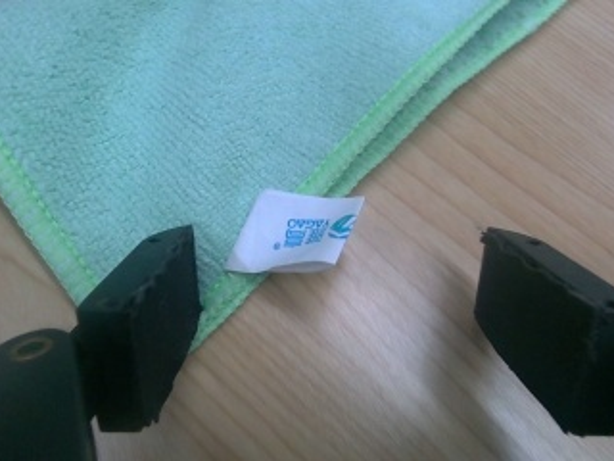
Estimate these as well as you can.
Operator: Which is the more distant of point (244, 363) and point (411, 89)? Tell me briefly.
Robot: The more distant is point (411, 89).
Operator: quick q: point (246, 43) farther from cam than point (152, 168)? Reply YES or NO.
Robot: YES
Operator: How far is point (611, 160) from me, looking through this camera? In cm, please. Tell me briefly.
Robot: Estimated at 12.7 cm.
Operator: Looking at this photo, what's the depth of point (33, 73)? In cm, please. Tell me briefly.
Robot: Close to 11.5 cm.
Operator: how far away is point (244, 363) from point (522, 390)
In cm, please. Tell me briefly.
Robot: Estimated: 6.7 cm.
